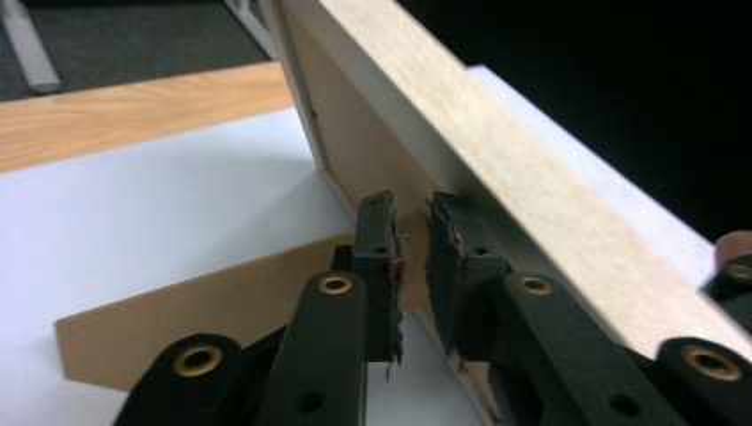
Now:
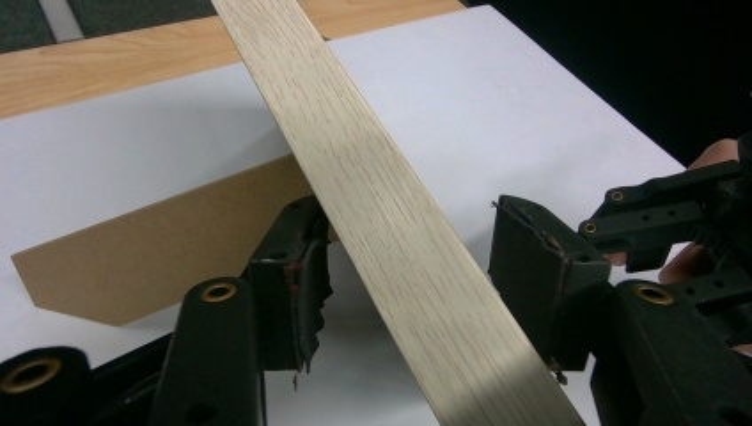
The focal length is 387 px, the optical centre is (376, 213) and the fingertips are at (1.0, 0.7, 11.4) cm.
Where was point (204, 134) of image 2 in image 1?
[235, 186]
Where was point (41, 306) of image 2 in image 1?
[72, 378]
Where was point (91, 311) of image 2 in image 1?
[132, 380]
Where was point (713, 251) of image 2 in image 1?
out of view
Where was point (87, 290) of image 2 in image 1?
[135, 358]
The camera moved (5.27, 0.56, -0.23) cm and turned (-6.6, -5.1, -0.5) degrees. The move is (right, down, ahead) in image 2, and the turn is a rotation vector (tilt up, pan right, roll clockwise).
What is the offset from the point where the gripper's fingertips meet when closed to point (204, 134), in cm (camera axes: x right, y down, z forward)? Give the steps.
Match in image 1: (235, 186)
Lens distortion: small
Corrected for the turn = (235, 186) rotated by (6.6, 5.1, 0.5) degrees = (272, 141)
Disparity in x = 272 - 204 = 68 px
Pixels from centre = 272 - 376 = -104 px
Depth = (focal length * move right - pixels from centre * move ahead) / disparity = (387 * 5.27 - (-104) * (-0.23)) / 68 = (2039.49 - 23.92) / 68 = 2015.57 / 68 = 29.6 cm
Right of the camera ~ -13.3 cm
Down from the camera ~ -6.2 cm
Offset = (right, down, depth) - fingertips = (-13.3, -6.2, 29.6) - (1.0, 0.7, 11.4) = (-14.3, -6.9, 18.2) cm
Would the fingertips close on that exact spot? no
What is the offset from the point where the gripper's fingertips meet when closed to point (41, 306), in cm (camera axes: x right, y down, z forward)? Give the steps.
Match in image 1: (72, 378)
Lens distortion: small
Corrected for the turn = (72, 378) rotated by (6.6, 5.1, 0.5) degrees = (133, 317)
Disparity in x = 133 - 41 = 92 px
Pixels from centre = 133 - 376 = -243 px
Depth = (focal length * move right - pixels from centre * move ahead) / disparity = (387 * 5.27 - (-243) * (-0.23)) / 92 = (2039.49 - 55.89) / 92 = 1983.6 / 92 = 21.6 cm
Right of the camera ~ -18.9 cm
Down from the camera ~ 5.2 cm
Offset = (right, down, depth) - fingertips = (-18.9, 5.2, 21.6) - (1.0, 0.7, 11.4) = (-19.9, 4.5, 10.2) cm
Would the fingertips close on that exact spot? no
